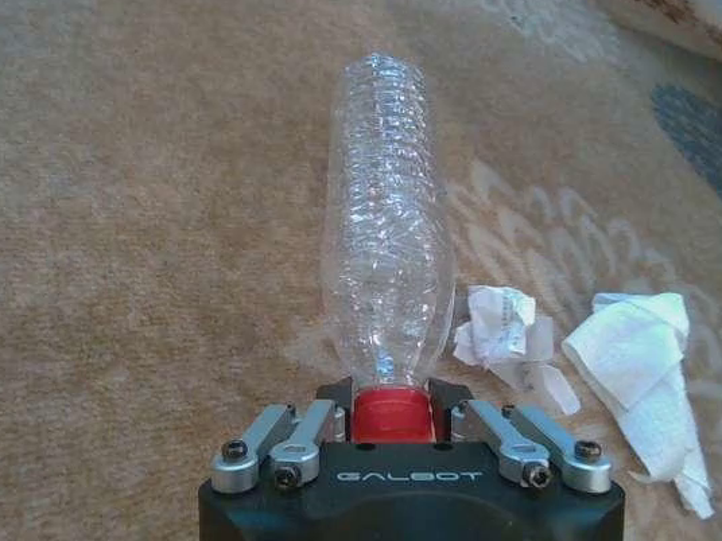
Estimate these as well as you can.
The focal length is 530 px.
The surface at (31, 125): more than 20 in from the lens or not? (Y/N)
N

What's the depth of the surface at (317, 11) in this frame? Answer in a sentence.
The distance between the lens and the surface at (317, 11) is 18.4 in.

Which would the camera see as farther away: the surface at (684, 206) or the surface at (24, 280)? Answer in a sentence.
Seen from the camera, of the surface at (684, 206) and the surface at (24, 280) the further one is the surface at (684, 206).

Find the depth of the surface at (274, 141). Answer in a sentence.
Looking through the camera, the surface at (274, 141) is about 13.3 in away.

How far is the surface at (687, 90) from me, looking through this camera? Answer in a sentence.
From the lens, the surface at (687, 90) is about 33.8 in away.

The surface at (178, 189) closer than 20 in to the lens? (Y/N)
Y

